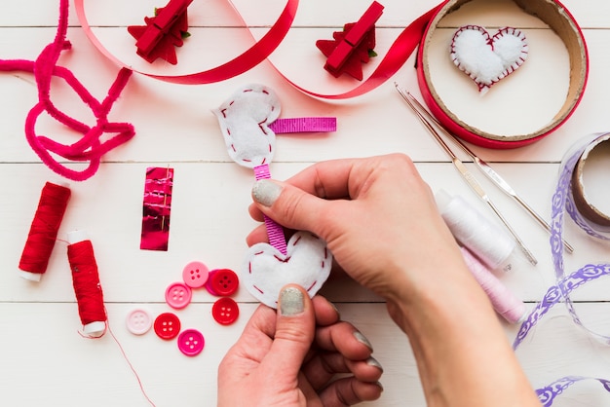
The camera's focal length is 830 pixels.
1. Measured side to side, is the white thread spool at (476, 232) larger than 30 mm?
no
2. Give me the width of the spool of sewing thread at (87, 283), please. Tell me briefly.
Roughly 14 mm.
3. Could you work out the distance between the white thread spool at (476, 232) and the white felt heart at (285, 268)? Tell me briefly.
About 107 mm, straight-line.
4. Before I go further, how long is the white felt heart at (285, 268)? Tell me briefly.
It's about 50 mm long.
